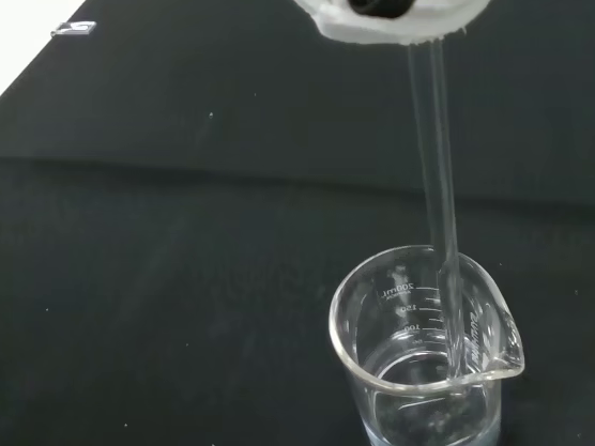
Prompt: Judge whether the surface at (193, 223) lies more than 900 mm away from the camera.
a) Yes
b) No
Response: b)

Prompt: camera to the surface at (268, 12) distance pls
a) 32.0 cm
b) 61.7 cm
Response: b)

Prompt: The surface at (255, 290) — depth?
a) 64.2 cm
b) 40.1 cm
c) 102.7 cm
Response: b)

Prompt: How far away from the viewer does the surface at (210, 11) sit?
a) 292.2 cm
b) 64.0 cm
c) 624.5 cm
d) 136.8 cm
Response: b)

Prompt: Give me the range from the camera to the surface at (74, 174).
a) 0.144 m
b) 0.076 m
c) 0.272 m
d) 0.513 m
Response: d)

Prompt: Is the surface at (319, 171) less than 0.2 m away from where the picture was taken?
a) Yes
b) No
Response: b)

